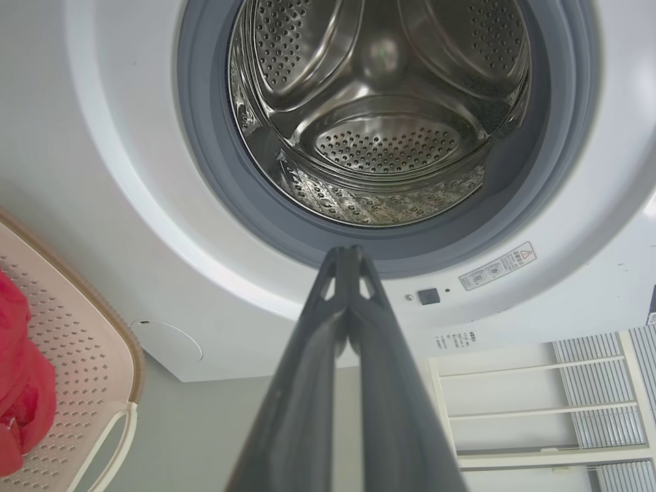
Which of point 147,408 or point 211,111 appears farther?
point 147,408

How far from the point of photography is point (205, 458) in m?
0.634

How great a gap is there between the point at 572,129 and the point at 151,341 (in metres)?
0.590

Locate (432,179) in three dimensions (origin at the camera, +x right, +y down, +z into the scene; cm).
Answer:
(22.8, -14.6, 71.9)

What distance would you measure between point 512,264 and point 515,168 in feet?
0.342

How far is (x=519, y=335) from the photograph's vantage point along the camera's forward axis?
0.382m

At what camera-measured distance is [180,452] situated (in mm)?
593

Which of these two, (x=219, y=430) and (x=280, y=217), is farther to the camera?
(x=219, y=430)

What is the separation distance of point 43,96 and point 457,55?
57.6 centimetres

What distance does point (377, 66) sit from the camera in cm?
60.2

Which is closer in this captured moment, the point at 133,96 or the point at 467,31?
the point at 133,96

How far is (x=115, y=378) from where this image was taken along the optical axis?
413 millimetres

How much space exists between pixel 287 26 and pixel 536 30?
0.496m

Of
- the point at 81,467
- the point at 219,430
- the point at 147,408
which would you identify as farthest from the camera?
the point at 219,430

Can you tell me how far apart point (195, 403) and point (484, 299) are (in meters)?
0.557

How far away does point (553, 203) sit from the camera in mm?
295

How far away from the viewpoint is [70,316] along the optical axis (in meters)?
0.393

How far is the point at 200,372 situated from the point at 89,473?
0.222m

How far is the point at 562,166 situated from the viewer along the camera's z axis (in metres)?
0.271

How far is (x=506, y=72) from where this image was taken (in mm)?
550

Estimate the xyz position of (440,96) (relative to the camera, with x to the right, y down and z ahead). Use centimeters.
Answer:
(21.2, -28.4, 61.0)

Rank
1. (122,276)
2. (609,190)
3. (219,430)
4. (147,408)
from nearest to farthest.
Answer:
(609,190) → (122,276) → (147,408) → (219,430)

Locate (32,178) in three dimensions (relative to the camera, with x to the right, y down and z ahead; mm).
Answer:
(-311, -71, 361)
